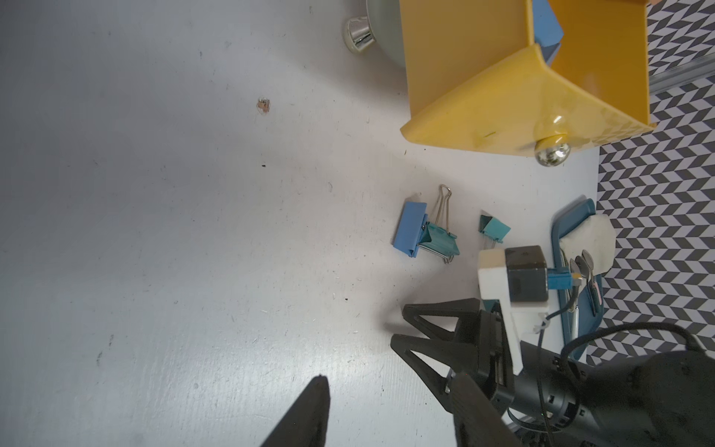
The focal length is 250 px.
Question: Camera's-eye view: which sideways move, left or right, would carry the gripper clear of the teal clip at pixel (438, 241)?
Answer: left

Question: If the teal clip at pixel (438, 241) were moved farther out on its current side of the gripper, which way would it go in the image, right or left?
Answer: right

